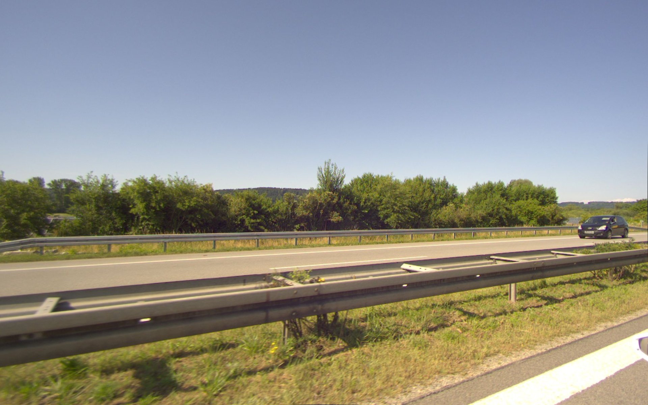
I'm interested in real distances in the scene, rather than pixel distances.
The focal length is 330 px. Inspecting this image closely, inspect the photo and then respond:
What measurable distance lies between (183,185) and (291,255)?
43.5 feet

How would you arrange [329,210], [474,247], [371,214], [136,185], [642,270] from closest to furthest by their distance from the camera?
[642,270] → [474,247] → [136,185] → [329,210] → [371,214]

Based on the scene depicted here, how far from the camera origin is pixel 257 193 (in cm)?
2647

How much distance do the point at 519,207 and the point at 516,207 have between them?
1.12 meters

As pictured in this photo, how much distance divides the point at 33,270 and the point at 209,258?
459cm

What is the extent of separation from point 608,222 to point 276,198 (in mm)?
24865

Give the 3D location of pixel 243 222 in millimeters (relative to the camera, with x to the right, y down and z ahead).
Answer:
(-6223, 1246, 25045)

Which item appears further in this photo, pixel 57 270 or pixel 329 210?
pixel 329 210

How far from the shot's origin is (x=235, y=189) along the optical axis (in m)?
25.8

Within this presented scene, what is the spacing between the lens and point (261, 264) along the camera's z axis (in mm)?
9580

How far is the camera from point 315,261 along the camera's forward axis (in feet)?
33.7

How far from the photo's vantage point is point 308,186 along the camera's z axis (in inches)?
1200

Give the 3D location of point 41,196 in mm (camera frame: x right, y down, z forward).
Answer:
(-17459, -515, 20352)

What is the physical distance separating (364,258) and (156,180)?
673 inches

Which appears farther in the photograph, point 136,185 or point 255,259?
point 136,185

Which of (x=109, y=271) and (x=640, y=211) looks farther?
(x=640, y=211)

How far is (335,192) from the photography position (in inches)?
1159

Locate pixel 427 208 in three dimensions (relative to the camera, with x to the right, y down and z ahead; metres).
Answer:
(10.72, 0.35, 35.29)

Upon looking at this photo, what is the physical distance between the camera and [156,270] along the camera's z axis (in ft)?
29.0

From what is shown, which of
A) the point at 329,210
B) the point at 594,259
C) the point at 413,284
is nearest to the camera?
the point at 413,284

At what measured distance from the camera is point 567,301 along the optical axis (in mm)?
5358

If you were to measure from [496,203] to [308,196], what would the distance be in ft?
80.5

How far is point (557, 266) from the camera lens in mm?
5578
